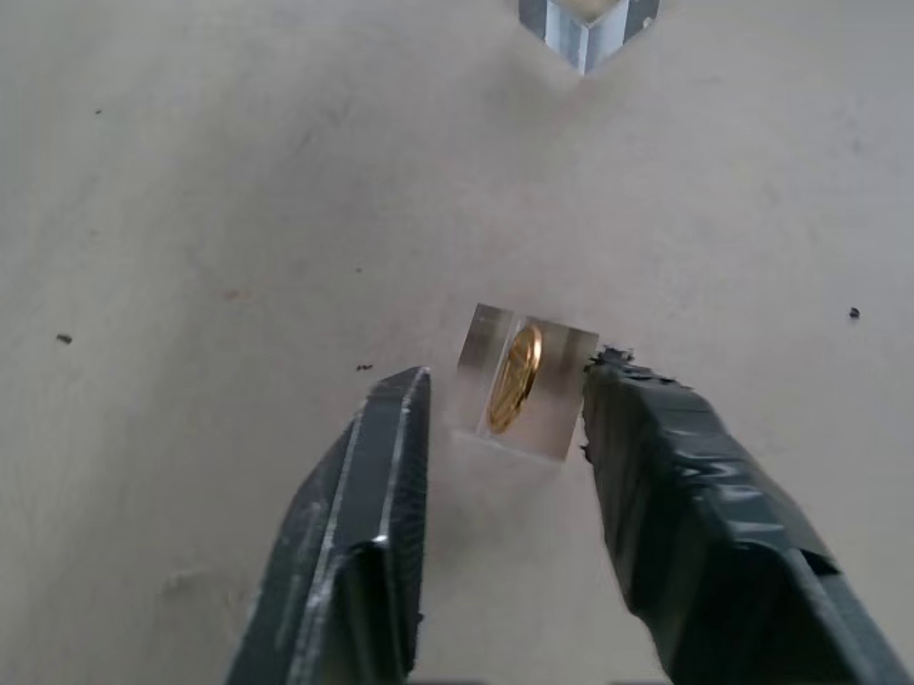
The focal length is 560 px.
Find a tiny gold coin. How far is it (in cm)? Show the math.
Location: (519, 370)
Edges: (497, 432), (533, 325)
Size in the image = √((533 - 497)² + (432 - 325)²) = 113 px
Real size ≈ 2.3 cm
Depth = focal length × real size / size in the image = 560 × 2.3 / 113 = 11.4 cm
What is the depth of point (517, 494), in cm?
11.8
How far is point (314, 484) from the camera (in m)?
0.069
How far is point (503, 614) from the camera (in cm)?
10.4
